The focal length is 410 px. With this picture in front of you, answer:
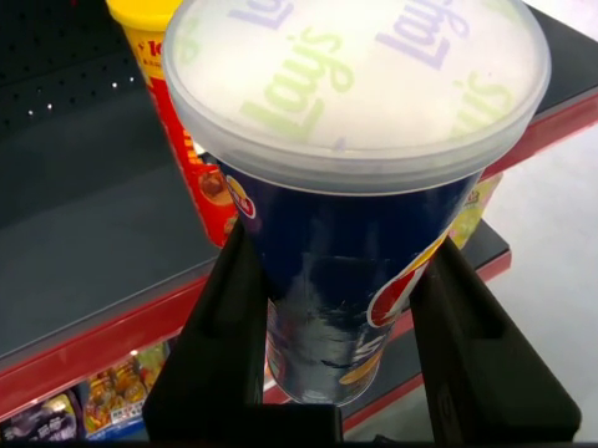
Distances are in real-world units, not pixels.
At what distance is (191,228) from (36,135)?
0.834ft

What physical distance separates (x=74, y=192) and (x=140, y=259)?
0.399 ft

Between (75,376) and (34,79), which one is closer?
(75,376)

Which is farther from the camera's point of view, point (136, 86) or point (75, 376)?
point (136, 86)

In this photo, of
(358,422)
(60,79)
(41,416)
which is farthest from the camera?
(358,422)

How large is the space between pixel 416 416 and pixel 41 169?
108.0 cm

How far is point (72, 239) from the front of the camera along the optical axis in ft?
1.205

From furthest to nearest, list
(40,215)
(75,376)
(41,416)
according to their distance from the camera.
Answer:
1. (41,416)
2. (40,215)
3. (75,376)

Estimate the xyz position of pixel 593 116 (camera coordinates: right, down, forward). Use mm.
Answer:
(348, -127, 468)

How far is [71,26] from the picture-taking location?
0.439 metres

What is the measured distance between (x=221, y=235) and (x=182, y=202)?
0.077m

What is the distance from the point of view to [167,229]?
366 millimetres

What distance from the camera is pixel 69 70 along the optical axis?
18.29 inches

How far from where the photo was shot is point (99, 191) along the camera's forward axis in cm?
40.3

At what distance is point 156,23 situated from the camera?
0.633 ft

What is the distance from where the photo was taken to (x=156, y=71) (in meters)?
0.216

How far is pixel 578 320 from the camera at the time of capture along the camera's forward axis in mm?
1259

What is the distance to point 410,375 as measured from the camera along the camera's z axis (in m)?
1.052

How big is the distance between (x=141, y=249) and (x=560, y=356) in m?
1.316

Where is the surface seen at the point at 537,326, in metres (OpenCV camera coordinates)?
(0.757, 0.327, 1.250)

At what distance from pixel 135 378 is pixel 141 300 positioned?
1.383 ft

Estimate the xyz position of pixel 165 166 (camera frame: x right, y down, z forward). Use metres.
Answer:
(-0.138, -0.059, 0.419)

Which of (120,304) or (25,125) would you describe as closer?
(120,304)
